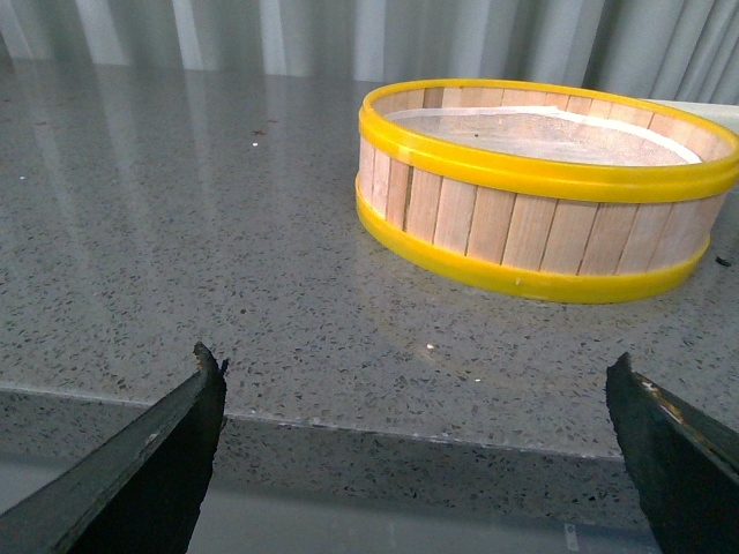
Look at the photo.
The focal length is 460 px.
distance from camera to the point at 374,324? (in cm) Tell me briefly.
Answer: Estimated at 20.4 cm.
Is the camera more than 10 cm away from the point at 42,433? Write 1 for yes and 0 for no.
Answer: 1
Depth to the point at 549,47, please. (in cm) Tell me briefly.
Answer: It's roughly 68.7 cm from the lens.
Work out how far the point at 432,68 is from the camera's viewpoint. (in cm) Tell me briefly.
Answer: The depth is 73.1 cm.
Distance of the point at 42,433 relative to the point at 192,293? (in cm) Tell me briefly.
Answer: They're about 7.9 cm apart.
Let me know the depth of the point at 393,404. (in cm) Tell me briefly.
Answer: Estimated at 16.6 cm.
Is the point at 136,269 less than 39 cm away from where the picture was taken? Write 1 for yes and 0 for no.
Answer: 1
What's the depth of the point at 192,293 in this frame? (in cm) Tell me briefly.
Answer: The camera is 21.7 cm from the point at 192,293.
